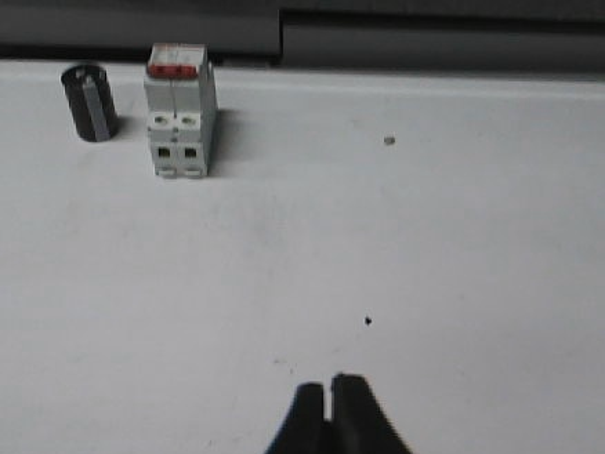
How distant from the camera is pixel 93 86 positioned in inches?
18.46

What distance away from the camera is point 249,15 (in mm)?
543

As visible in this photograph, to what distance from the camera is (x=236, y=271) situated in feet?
1.370

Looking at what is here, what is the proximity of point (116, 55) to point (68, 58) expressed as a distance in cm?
4.0

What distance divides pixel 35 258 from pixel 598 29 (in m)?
0.460

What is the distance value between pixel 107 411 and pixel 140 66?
1.029ft

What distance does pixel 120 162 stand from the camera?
0.486m

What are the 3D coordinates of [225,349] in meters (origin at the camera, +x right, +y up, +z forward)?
(-0.042, -0.068, 0.377)

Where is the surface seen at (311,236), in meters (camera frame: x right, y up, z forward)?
(0.006, -0.006, 0.438)

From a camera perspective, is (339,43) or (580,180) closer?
(580,180)

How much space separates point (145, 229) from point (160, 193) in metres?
0.034

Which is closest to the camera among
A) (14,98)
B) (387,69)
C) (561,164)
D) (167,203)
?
(167,203)

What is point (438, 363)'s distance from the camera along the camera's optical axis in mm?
371

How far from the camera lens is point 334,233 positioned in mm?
440

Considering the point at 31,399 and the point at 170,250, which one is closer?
the point at 31,399

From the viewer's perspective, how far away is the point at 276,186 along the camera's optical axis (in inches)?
18.54

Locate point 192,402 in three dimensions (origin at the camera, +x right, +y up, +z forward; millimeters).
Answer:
(-57, -91, 354)

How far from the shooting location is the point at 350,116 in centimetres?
52.8

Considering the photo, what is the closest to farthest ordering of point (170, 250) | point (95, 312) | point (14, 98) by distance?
point (95, 312)
point (170, 250)
point (14, 98)

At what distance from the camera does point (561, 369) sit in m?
0.369

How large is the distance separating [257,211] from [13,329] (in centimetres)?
16.2

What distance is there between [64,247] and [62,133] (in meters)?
0.116

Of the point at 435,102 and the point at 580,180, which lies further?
the point at 435,102
